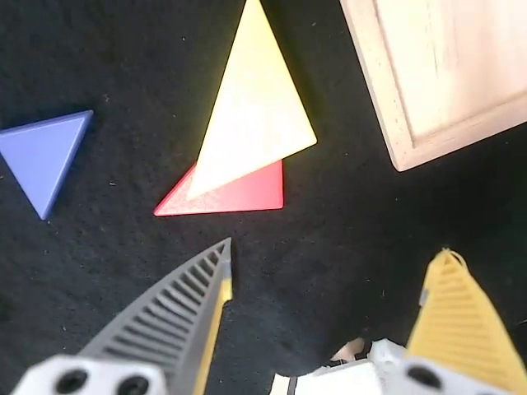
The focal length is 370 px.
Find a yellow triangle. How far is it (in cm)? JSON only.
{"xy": [258, 125], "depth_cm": 16.4}
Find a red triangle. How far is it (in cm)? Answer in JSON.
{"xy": [258, 191], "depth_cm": 18.8}
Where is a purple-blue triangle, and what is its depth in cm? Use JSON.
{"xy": [39, 150], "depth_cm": 17.4}
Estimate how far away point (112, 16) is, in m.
0.15
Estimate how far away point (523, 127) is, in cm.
18.5
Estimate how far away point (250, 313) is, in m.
0.24
